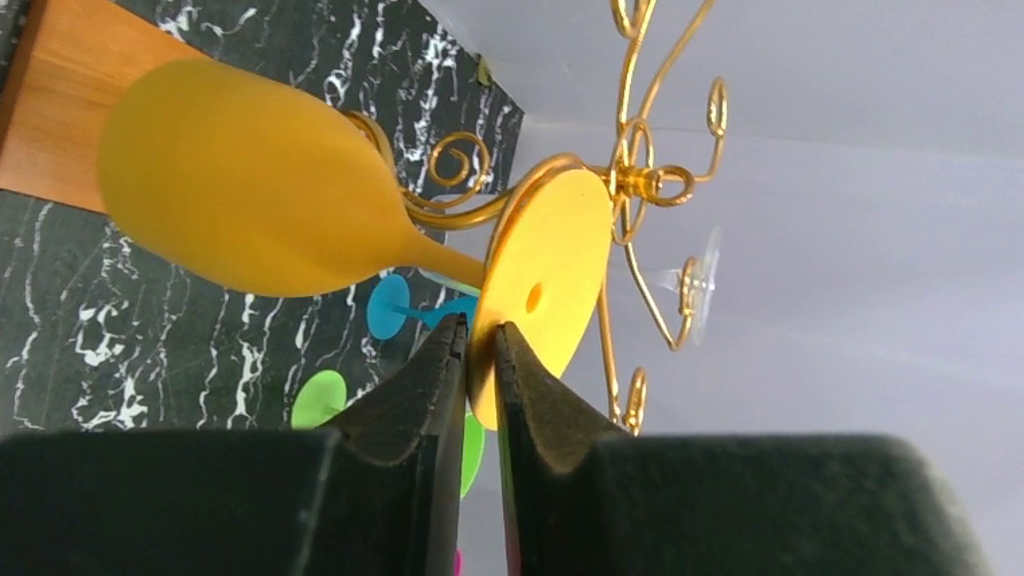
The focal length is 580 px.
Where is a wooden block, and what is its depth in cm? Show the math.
Position in the image: (92, 46)
Endpoints: (24, 192), (125, 11)
Size in the image = √((125 − 24)² + (192 − 11)²) = 207 px
Real size ≈ 11.9 cm
Depth = focal length × real size ÷ size in the image = 580 × 11.9 ÷ 207 = 33.3 cm
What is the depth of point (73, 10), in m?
0.318
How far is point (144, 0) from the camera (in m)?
0.368
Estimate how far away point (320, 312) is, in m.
0.562
